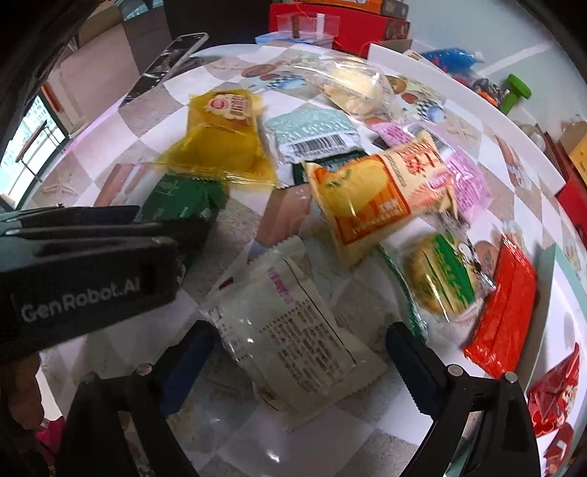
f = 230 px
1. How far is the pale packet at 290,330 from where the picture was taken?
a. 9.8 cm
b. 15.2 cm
a
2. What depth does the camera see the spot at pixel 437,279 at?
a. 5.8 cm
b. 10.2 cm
b
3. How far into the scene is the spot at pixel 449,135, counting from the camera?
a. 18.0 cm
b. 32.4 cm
a
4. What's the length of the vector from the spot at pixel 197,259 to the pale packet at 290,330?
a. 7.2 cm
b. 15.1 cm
a
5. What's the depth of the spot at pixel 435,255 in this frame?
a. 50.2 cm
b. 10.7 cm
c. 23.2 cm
b
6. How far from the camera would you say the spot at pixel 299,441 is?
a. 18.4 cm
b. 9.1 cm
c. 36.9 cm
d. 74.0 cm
b
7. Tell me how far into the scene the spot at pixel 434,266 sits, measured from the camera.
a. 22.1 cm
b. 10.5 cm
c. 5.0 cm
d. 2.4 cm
b
